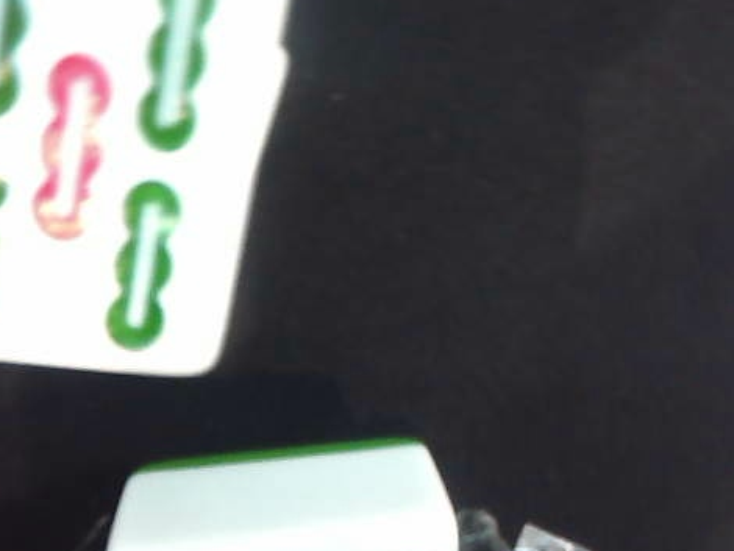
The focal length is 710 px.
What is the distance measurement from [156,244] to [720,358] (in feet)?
0.382

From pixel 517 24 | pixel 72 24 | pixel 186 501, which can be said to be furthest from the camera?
pixel 517 24

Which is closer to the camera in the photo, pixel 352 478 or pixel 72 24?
pixel 72 24

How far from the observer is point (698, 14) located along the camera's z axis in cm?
12.0

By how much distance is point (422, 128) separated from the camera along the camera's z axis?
0.116m

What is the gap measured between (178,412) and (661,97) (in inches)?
3.90

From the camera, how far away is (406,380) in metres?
0.128

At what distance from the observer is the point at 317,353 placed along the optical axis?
123 mm

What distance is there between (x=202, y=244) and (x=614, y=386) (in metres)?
0.096

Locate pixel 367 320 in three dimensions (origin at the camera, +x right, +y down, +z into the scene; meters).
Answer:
(0.000, 0.008, 0.123)

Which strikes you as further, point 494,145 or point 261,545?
point 494,145

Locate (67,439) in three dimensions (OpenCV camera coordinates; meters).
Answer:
(-0.049, 0.027, 0.118)

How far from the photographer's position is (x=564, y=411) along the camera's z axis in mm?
137

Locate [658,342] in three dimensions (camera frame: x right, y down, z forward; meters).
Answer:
(0.056, 0.013, 0.137)

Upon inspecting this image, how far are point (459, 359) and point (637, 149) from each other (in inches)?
1.92

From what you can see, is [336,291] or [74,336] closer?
[74,336]

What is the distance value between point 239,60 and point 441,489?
2.28 inches

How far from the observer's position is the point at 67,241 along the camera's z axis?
6.8 cm

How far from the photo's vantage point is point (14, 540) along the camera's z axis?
12.1 cm

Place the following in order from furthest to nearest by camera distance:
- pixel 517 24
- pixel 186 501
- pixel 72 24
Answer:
pixel 517 24
pixel 186 501
pixel 72 24

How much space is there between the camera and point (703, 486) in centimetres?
14.8

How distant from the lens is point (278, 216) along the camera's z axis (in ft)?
0.377
